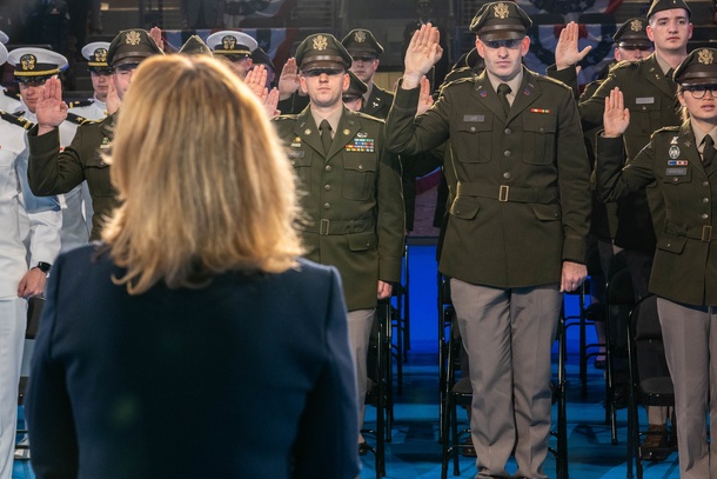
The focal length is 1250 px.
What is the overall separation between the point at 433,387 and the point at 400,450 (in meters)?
1.37

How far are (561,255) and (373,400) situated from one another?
1253 millimetres

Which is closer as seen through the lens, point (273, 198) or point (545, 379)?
point (273, 198)

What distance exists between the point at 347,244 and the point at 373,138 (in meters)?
0.50

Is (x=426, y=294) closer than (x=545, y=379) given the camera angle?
No

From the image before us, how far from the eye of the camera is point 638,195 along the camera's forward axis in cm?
684

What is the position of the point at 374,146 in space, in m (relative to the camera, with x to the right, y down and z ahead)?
(0.07, -0.42, 5.72)

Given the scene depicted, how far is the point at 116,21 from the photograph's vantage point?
1794 centimetres

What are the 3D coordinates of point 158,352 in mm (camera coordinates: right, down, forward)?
(-312, 176, 1945)

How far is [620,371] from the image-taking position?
677 centimetres

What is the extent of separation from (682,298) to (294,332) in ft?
12.8

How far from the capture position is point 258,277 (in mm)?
1958

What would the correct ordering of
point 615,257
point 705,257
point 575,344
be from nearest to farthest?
point 705,257 → point 615,257 → point 575,344

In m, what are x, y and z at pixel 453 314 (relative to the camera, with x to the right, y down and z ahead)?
(0.48, 0.38, 6.37)

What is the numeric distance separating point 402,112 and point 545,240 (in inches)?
33.6

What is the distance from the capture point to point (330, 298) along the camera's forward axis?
6.64 ft

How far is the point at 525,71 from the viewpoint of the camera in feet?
18.8

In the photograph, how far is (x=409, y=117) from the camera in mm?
5562

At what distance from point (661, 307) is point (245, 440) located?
4.03 meters

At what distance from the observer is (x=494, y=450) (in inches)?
223

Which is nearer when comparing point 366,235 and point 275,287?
point 275,287

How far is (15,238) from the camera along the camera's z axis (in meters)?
5.67

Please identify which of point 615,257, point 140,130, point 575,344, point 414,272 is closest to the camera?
point 140,130
